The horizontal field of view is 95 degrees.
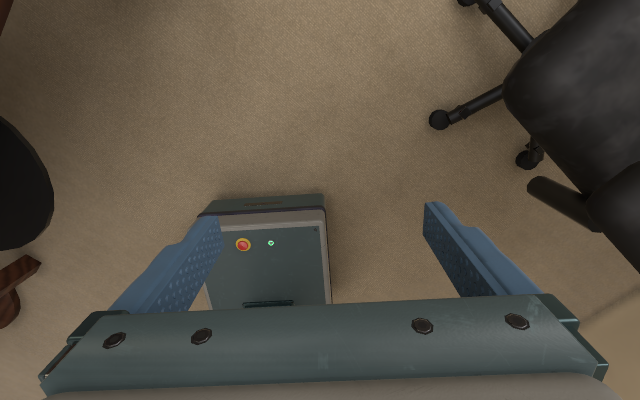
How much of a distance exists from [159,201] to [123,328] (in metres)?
1.255

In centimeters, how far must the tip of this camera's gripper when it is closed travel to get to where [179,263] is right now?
7.3

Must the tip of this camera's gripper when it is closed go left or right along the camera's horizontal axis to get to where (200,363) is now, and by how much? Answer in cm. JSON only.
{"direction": "left", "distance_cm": 2.6}

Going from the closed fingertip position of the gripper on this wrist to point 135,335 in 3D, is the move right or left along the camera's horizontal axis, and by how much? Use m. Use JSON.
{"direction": "left", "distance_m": 0.044}

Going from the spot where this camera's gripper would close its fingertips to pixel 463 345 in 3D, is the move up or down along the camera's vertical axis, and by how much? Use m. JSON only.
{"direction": "down", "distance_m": 0.016}

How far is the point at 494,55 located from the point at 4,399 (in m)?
2.936

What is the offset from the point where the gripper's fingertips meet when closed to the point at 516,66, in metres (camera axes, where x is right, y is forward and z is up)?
(0.313, 0.309, 0.227)

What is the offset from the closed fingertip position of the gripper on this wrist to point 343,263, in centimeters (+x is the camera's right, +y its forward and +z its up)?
(10.2, 112.5, -26.3)

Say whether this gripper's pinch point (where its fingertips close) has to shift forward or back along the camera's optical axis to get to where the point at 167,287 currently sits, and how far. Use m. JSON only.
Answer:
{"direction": "back", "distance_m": 0.054}

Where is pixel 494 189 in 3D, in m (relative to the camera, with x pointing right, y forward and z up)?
(0.675, 1.145, 0.041)

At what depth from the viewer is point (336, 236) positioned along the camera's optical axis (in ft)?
4.051

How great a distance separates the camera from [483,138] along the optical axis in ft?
3.502

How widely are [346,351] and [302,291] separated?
1.005 metres

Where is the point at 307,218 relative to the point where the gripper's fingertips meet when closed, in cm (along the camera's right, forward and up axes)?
(-4.0, 77.0, -4.5)

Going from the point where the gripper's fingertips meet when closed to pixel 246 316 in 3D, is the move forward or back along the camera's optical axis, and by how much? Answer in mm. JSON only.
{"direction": "back", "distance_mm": 90}

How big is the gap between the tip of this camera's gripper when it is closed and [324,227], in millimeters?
770

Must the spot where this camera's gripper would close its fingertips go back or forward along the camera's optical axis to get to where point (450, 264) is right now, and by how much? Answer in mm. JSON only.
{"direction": "back", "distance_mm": 37}

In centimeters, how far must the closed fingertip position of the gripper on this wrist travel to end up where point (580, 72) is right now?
48.3

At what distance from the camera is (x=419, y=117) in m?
1.040

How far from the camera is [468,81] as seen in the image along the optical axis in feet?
3.255
